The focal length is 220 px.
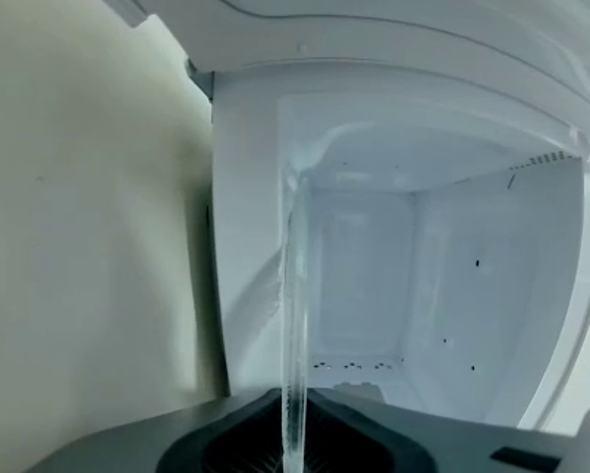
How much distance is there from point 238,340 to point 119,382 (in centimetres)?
7.4

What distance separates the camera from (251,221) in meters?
0.128

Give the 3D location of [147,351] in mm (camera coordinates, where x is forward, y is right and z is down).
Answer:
(88, -74, 55)

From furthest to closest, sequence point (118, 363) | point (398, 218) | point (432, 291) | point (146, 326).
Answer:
point (398, 218) → point (432, 291) → point (146, 326) → point (118, 363)

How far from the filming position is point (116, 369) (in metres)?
0.067

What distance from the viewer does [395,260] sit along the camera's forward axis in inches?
12.71

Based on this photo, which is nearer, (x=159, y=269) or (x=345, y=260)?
(x=159, y=269)

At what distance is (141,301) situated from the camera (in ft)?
0.295

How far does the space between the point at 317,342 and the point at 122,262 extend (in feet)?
1.070

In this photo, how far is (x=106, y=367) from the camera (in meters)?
0.062

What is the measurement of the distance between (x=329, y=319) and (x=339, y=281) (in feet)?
0.216

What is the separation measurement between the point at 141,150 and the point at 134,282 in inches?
2.49

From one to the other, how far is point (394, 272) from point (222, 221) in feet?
0.934

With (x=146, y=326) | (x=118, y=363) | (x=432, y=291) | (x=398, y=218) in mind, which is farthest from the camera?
(x=398, y=218)

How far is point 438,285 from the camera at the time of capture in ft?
0.830

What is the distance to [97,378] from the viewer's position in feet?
0.185

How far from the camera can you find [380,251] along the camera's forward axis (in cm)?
32.5

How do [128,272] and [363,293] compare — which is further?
[363,293]

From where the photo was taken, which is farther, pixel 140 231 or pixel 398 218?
pixel 398 218

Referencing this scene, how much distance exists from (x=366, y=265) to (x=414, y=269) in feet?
0.242

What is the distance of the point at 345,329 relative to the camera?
0.334 meters

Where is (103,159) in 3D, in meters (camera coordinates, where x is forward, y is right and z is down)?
(0.071, -0.074, -0.034)

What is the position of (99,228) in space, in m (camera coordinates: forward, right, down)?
(0.070, -0.075, -0.006)
